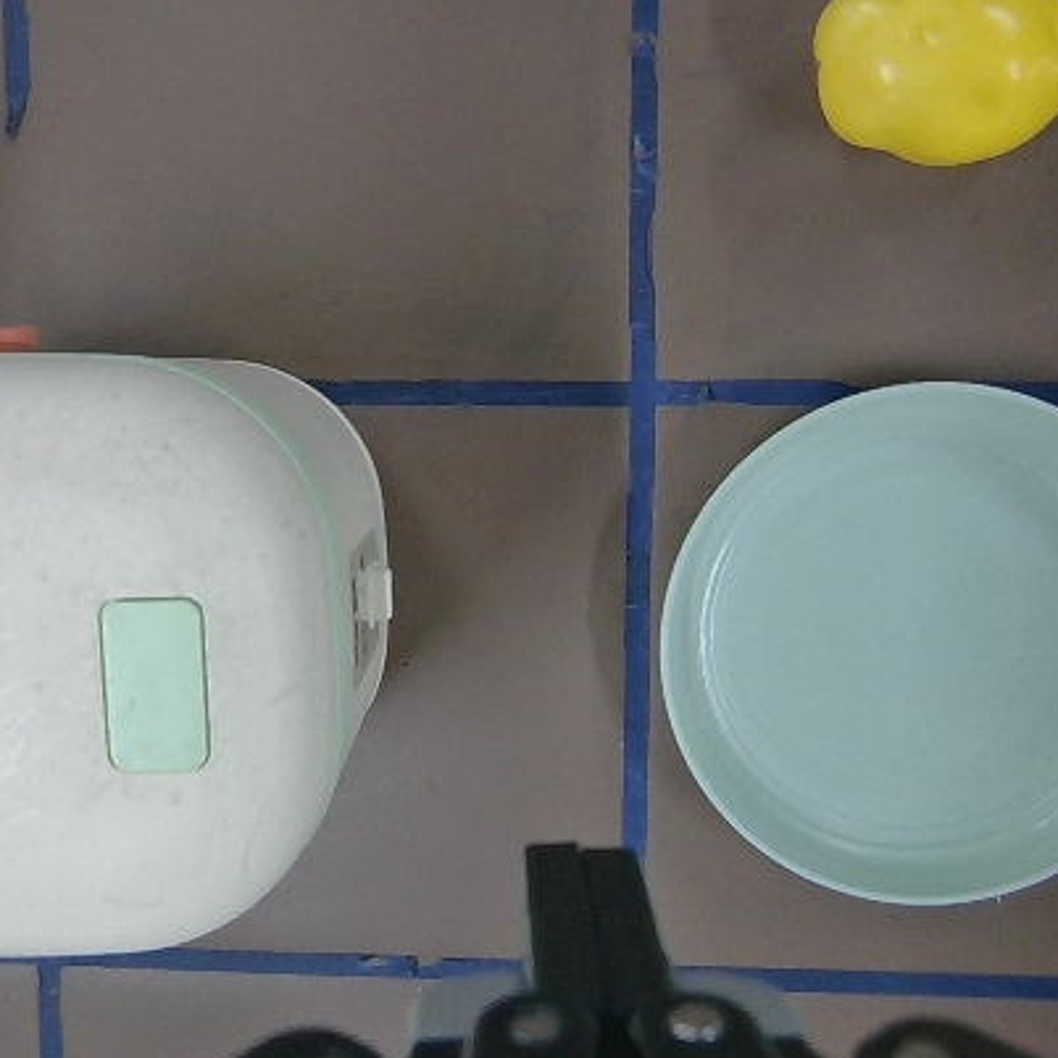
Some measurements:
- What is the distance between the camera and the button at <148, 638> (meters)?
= 0.304
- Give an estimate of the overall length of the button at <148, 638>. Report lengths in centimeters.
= 4.5
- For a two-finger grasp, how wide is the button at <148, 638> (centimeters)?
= 2.6
